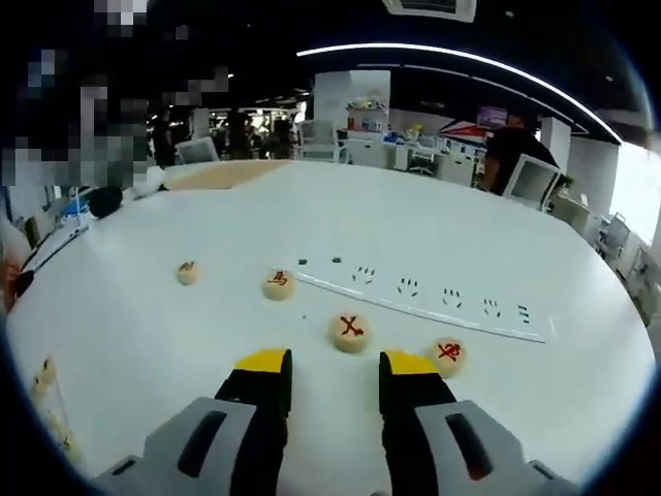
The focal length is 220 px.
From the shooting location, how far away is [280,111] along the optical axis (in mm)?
3994

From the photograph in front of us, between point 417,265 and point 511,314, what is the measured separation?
11.7cm

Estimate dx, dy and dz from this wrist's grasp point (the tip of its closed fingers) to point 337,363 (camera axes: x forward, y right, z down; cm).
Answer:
(0.0, -0.9, 1.7)

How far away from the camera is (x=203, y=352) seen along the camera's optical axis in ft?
0.40

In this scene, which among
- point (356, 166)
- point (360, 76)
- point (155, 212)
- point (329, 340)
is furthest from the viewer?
point (360, 76)

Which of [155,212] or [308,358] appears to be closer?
[308,358]

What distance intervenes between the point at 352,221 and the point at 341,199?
97 mm

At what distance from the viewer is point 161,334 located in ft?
0.42

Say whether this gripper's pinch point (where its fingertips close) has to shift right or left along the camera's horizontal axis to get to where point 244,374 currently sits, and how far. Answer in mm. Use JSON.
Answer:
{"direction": "left", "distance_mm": 49}

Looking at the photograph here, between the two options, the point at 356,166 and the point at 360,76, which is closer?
the point at 356,166

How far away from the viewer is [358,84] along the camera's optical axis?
3.01m

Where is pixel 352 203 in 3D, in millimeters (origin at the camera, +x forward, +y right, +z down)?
(383, 33, -85)

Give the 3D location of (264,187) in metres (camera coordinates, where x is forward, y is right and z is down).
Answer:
(0.469, -0.158, -0.145)

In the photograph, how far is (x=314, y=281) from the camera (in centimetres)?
19.8

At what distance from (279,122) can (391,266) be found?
16.327 ft

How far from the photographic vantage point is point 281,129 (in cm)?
419.5

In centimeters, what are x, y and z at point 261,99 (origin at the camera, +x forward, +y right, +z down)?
(382.3, -160.4, -335.9)

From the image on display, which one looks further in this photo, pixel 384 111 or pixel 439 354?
pixel 384 111

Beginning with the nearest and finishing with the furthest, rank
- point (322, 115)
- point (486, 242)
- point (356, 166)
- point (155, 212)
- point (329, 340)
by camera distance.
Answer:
point (329, 340) < point (486, 242) < point (155, 212) < point (356, 166) < point (322, 115)

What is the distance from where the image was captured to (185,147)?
1120mm

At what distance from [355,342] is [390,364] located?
0.142ft

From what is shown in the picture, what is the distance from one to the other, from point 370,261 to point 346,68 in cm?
511.8

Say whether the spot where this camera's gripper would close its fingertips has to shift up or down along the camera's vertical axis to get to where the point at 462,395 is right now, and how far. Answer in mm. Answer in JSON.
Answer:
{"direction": "down", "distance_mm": 37}

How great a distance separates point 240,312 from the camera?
0.525 feet

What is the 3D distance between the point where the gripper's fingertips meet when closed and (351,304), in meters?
0.05

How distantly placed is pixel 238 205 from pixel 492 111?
3.00 meters

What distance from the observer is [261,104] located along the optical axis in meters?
3.88
